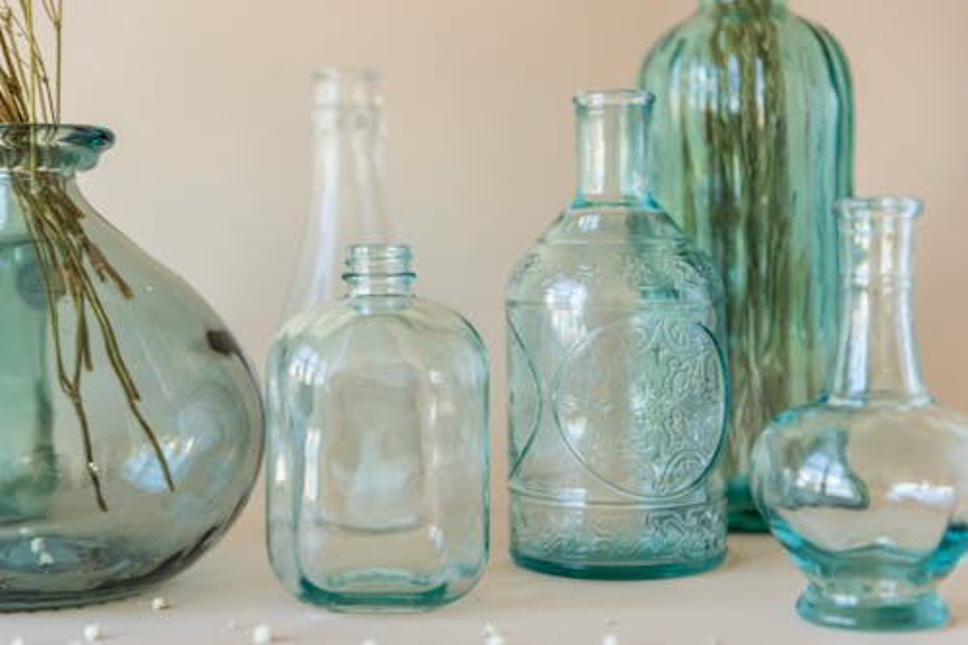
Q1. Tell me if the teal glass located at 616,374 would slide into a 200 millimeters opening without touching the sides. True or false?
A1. True

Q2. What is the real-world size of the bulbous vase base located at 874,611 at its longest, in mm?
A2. ~57 millimeters

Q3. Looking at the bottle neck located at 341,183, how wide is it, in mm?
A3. ~35 millimeters

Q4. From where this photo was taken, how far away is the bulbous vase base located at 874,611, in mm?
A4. ~873 millimeters

